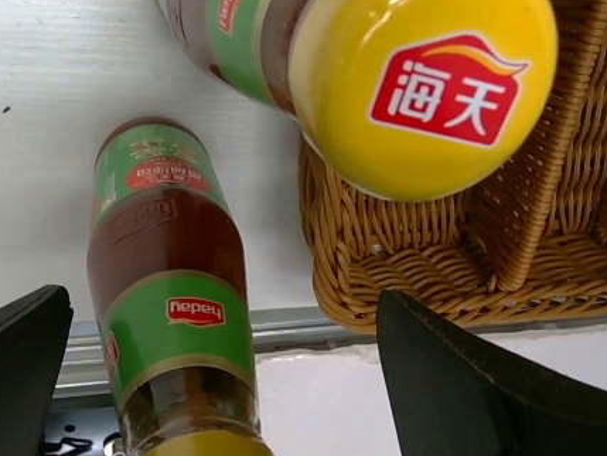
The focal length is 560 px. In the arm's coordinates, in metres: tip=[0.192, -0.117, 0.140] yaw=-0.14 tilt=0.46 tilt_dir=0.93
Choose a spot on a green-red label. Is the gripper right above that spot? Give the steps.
Green-red label: at (176, 319)
Spot straight below the gripper: (219, 301)
Gap right in the image ~ -0.013 m
Gap up in the image ~ 0.005 m (as if seen from straight overhead; perspective puts the point's pixel below the landing spot)
Image right, in the arm's axes = (cos(yaw), sin(yaw)) = (cos(-0.14), sin(-0.14)) = (0.990, -0.140)
Image up, in the arm's axes = (-sin(yaw), cos(yaw)) = (0.140, 0.990)
Move = gap right * image right + gap up * image up = -0.013 * (0.990, -0.140) + 0.005 * (0.140, 0.990) = (-0.012, 0.007) m
Target = tip + move = (0.192, -0.117) + (-0.012, 0.007) = (0.180, -0.110) m
Distance to move = sqrt((-0.012)**2 + 0.007**2) = 0.014 m
Lined up (within 0.02 m)? 0.014 < 0.02, so yes
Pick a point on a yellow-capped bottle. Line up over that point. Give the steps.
Yellow-capped bottle: at (409, 50)
Spot straight below the gripper: (219, 301)
Gap right in the image ~ 0.012 m
Gap up in the image ~ 0.073 m
Image right, in the arm's axes = (cos(yaw), sin(yaw)) = (cos(-0.14), sin(-0.14)) = (0.990, -0.140)
Image up, in the arm's axes = (-sin(yaw), cos(yaw)) = (0.140, 0.990)
Move = gap right * image right + gap up * image up = 0.012 * (0.990, -0.140) + 0.073 * (0.140, 0.990) = (0.022, 0.071) m
Target = tip + move = (0.192, -0.117) + (0.022, 0.071) = (0.214, -0.046) m
Distance to move = sqrt(0.022**2 + 0.071**2) = 0.074 m
Lined up to begin with (within 0.02 m)? 0.074 >= 0.02, so no
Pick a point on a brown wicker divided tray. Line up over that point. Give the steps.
Brown wicker divided tray: at (585, 227)
Spot straight below the gripper: (219, 301)
Gap right in the image ~ 0.238 m
Gap up in the image ~ -0.060 m (as if seen from straight overhead; perspective puts the point's pixel above the landing spot)
Image right, in the arm's axes = (cos(yaw), sin(yaw)) = (cos(-0.14), sin(-0.14)) = (0.990, -0.140)
Image up, in the arm's axes = (-sin(yaw), cos(yaw)) = (0.140, 0.990)
Move = gap right * image right + gap up * image up = 0.238 * (0.990, -0.140) + (-0.060) * (0.140, 0.990) = (0.227, -0.093) m
Target = tip + move = (0.192, -0.117) + (0.227, -0.093) = (0.419, -0.210) m
Distance to move = sqrt(0.227**2 + (-0.093)**2) = 0.245 m
Lined up to begin with (within 0.02 m)? 0.245 >= 0.02, so no
